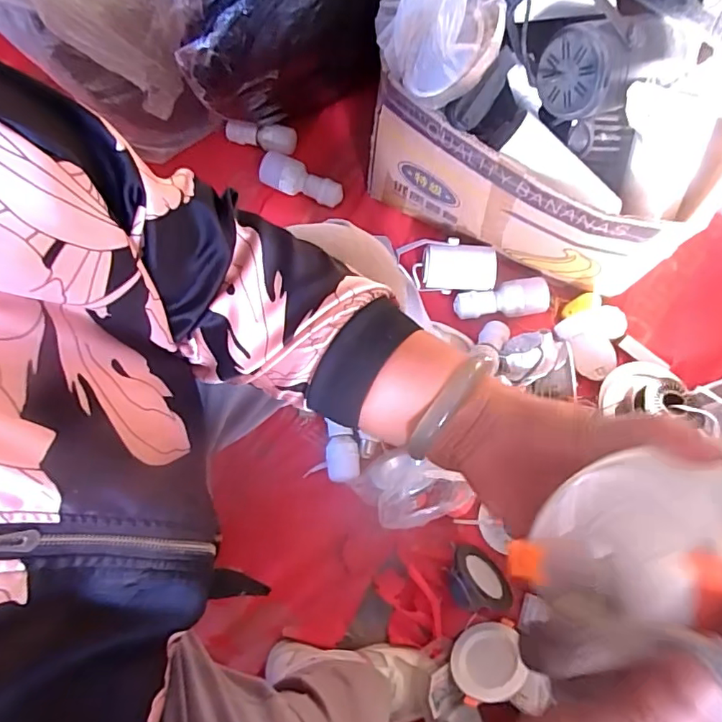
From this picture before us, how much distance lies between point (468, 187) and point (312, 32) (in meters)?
0.289

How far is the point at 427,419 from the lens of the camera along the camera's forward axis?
296mm

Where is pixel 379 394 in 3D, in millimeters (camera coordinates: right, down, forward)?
(11, 18, 296)

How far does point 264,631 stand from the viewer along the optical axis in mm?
755

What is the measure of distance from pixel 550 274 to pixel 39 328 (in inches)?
29.90

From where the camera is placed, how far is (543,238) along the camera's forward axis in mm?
723

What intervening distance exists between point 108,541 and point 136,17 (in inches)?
30.42

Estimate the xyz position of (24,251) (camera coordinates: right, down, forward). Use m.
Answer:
(-0.122, -0.040, 0.186)

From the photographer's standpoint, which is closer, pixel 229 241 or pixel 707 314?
pixel 229 241

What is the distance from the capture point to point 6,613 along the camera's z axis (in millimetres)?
202

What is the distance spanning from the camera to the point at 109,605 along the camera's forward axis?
247 mm

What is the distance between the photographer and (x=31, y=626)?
8.30 inches

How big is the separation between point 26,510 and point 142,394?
0.090 m

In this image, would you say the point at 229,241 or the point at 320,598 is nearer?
the point at 229,241

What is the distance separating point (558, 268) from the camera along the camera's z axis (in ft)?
2.592

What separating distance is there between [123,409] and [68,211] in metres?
0.110

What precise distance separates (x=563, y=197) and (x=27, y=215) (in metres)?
0.574

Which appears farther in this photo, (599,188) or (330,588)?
(330,588)

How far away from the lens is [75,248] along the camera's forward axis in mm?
206

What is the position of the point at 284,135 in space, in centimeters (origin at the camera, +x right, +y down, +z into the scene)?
(-13.7, -40.8, 92.1)

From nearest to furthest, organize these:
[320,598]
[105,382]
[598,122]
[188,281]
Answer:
[105,382] < [188,281] < [598,122] < [320,598]

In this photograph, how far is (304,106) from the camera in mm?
921

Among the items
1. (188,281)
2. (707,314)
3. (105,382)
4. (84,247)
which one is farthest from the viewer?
(707,314)
